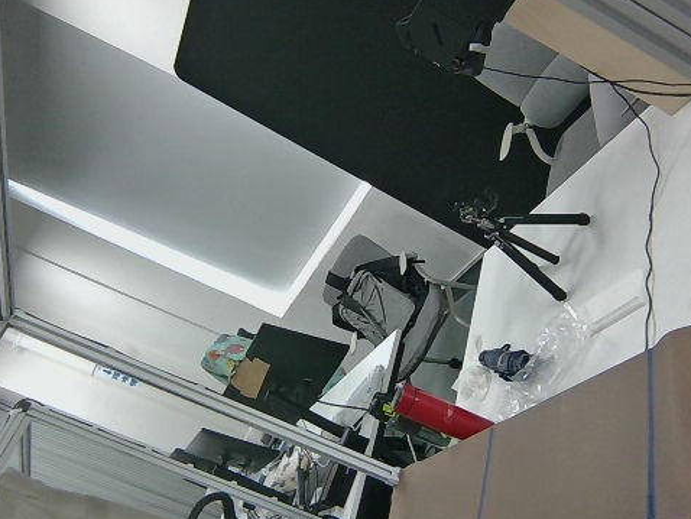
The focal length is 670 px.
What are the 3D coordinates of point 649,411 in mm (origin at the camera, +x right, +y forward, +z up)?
(390, 849, -195)

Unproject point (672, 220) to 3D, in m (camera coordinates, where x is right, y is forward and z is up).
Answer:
(0.573, 1.151, 0.068)

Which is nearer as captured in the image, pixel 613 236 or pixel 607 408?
pixel 607 408

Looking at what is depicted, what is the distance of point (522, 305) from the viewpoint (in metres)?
1.551

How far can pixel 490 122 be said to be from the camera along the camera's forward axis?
2900 millimetres

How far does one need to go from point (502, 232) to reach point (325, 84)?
183.2cm

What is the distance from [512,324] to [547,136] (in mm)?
1363

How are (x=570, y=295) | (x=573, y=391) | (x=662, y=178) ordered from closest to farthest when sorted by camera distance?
(x=573, y=391), (x=662, y=178), (x=570, y=295)

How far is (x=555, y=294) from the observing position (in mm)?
1379

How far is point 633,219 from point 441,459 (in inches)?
24.10

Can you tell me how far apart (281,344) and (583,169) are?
1197 mm

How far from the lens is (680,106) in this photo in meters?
1.274

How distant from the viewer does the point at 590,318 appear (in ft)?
4.123

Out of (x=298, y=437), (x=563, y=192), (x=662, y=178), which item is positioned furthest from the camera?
(x=563, y=192)

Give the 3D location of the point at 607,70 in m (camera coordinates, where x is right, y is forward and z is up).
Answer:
(0.502, 1.256, 0.363)

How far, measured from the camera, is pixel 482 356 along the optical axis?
5.121 ft

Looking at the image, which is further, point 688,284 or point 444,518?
point 444,518

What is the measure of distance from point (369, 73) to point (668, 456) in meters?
2.389

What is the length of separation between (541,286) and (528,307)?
0.186 ft

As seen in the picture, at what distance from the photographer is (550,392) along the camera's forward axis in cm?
127.3

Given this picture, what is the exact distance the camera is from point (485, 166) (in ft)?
10.077

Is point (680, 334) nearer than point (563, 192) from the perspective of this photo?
Yes

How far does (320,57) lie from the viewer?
2932 millimetres
